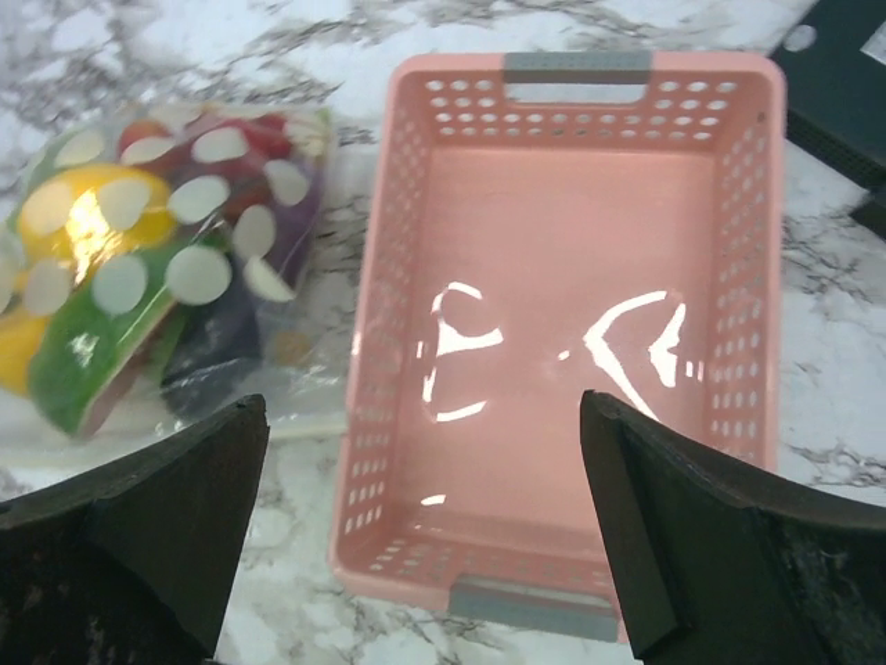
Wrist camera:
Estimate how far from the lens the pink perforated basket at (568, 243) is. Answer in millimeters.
362 millimetres.
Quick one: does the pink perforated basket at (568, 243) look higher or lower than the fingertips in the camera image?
Higher.
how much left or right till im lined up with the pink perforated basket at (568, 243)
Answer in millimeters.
88 millimetres to the right.
